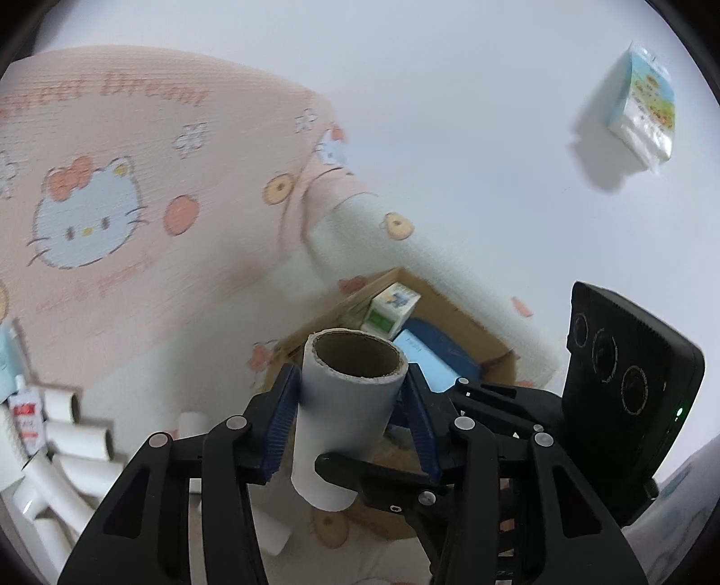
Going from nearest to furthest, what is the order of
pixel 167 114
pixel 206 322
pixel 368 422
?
pixel 368 422
pixel 167 114
pixel 206 322

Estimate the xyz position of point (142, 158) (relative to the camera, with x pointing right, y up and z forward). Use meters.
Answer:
(-0.292, 0.193, 0.254)

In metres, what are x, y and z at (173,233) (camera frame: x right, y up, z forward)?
(-0.279, 0.101, 0.345)

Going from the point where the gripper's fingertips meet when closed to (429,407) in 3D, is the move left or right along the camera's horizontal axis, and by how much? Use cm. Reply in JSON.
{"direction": "right", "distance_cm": 2.6}

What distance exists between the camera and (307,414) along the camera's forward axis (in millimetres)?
116

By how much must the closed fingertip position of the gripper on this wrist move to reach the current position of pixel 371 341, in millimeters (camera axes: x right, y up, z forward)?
(7, 14, 3)

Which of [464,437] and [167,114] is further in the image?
[167,114]

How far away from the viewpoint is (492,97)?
1.344 ft

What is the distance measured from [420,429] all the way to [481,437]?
0.024m

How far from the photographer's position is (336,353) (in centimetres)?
13.5

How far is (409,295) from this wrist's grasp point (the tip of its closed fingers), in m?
0.311

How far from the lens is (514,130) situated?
42.0cm

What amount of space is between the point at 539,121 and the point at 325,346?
605 millimetres

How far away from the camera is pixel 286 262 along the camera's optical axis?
0.567 meters

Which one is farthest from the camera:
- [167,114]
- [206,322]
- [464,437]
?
[206,322]

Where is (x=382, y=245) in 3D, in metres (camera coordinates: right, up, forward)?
(0.047, 0.103, 0.514)

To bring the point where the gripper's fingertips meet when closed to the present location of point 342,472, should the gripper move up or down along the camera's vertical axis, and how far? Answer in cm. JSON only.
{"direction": "down", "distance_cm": 4.6}

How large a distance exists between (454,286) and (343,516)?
1.299ft

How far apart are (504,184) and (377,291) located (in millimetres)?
357

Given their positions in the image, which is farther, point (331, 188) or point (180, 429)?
point (331, 188)

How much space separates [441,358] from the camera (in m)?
0.391

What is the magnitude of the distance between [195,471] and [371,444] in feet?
0.271

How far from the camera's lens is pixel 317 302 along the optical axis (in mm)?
566

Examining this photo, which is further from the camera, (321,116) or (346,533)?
(321,116)

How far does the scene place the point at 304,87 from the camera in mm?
434

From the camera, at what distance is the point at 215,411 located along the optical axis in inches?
12.84

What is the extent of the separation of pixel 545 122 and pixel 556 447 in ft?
2.002
